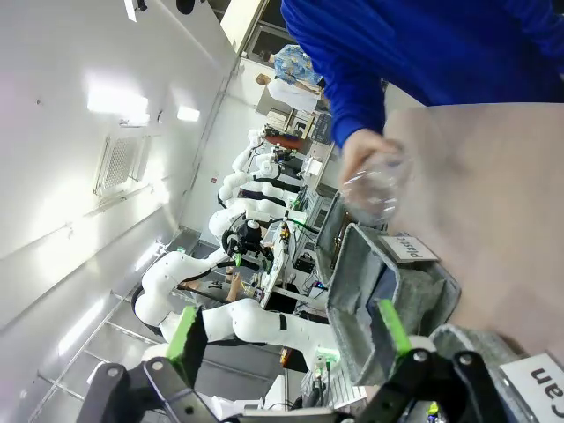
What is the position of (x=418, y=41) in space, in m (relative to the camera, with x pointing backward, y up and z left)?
(-0.500, 0.338, -0.260)

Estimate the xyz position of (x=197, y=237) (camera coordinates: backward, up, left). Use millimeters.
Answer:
(-5624, -336, 1531)

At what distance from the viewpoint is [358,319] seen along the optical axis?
0.691 m

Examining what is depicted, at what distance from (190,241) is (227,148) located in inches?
70.59

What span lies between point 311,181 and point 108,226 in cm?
220.4

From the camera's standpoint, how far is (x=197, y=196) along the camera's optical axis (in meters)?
5.629

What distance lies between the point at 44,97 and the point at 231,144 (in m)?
4.162

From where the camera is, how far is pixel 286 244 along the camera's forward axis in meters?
2.557

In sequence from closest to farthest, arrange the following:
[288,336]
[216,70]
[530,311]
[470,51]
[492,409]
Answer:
[492,409], [530,311], [470,51], [288,336], [216,70]

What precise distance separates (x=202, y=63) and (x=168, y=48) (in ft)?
3.724

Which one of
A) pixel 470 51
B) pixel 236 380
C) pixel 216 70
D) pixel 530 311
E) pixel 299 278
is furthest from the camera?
pixel 216 70

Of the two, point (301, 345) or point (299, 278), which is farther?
point (299, 278)

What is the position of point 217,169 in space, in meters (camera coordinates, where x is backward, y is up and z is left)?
(-5.618, 0.895, 1.174)

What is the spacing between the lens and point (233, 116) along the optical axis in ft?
18.093

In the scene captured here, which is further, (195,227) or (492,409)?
(195,227)

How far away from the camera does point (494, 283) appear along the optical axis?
0.351m

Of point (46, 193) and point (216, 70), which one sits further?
point (216, 70)

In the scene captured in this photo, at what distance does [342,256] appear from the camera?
69.1 cm

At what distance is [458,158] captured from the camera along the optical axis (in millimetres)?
533

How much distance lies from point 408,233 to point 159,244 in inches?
190.90

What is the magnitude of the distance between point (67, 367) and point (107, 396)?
142.66 inches

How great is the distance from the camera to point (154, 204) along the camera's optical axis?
417.6 centimetres

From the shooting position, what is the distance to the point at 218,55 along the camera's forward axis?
14.228 feet
